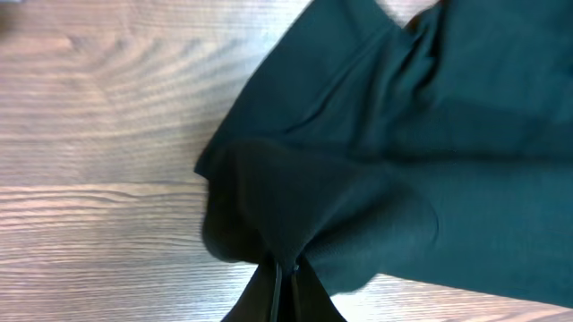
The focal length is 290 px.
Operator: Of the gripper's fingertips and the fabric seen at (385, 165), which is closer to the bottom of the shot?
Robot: the gripper's fingertips
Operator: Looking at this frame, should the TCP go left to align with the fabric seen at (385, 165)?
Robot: no
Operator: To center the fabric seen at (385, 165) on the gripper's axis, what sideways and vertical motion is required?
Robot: right by 9.0 cm and down by 4.8 cm
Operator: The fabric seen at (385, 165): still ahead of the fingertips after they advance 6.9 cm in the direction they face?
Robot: yes
